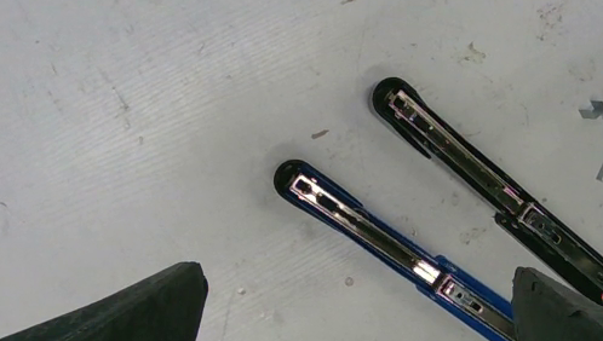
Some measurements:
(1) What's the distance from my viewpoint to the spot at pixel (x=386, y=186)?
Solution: About 0.38 m
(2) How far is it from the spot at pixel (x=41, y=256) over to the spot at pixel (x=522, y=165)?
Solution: About 0.34 m
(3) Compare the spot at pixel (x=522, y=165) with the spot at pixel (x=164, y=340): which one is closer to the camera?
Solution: The spot at pixel (x=164, y=340)
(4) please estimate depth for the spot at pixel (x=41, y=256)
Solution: About 0.36 m
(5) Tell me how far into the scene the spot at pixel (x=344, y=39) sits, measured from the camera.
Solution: About 0.36 m
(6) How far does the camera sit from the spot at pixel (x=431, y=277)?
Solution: About 0.36 m
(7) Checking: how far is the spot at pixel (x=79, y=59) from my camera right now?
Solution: About 0.35 m
